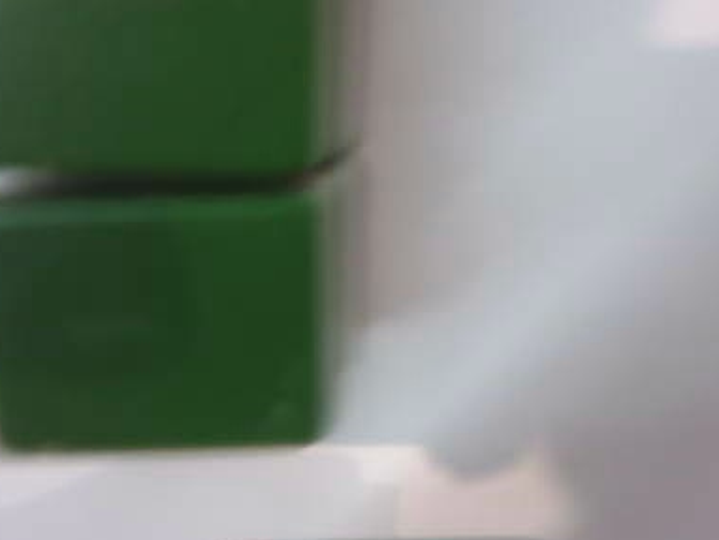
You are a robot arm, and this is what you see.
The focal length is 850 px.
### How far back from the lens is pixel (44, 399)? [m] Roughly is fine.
0.11 m

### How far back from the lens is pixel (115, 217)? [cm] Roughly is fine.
11 cm

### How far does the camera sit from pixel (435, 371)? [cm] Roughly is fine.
16 cm

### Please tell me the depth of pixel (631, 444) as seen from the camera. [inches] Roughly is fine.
6 in

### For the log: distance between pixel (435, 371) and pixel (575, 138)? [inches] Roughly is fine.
2 in

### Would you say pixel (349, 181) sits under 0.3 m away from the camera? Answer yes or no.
Yes

